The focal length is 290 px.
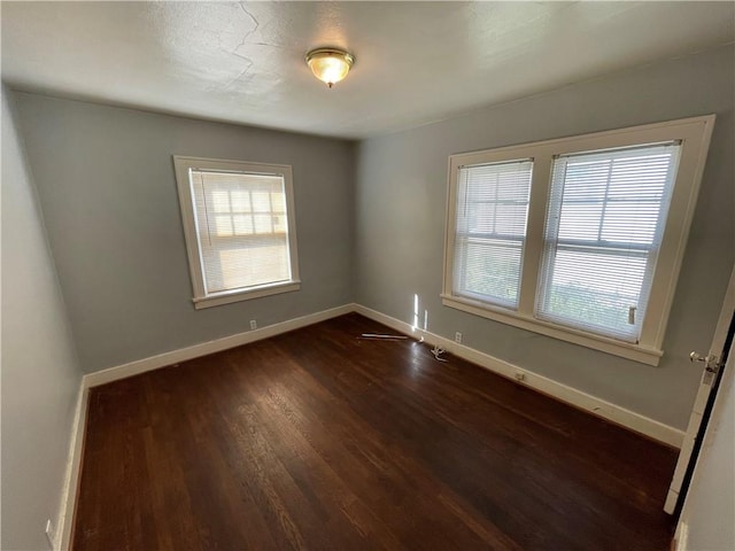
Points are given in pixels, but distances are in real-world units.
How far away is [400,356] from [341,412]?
107 centimetres

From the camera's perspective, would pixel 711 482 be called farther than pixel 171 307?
No

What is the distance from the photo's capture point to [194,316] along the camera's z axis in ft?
10.4

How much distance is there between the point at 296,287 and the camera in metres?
3.91

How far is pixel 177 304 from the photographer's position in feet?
10.0

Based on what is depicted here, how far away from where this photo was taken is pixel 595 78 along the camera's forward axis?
6.57 ft

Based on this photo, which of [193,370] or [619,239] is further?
[193,370]

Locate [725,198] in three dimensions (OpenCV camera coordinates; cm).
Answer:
(201, -44, 166)

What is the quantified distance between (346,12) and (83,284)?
9.67 feet

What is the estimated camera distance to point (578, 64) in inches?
71.2

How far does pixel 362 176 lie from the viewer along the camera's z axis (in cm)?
399

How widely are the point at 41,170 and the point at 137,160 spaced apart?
0.62m

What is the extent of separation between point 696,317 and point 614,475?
3.60 ft

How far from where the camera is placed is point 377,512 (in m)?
1.59

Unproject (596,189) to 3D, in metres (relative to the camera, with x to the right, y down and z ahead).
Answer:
(1.62, -0.61, 2.09)

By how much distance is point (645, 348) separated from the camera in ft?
6.57

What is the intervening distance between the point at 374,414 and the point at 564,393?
1584mm

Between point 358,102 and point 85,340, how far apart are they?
3173 millimetres

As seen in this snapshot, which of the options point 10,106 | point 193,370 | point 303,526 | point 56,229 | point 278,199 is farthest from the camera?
point 278,199

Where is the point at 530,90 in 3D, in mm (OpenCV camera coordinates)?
(1217, -1388, 2205)

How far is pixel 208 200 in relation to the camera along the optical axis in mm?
3086

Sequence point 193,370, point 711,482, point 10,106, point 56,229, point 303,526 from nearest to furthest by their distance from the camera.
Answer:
point 711,482, point 303,526, point 10,106, point 56,229, point 193,370

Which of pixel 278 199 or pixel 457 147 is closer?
pixel 457 147
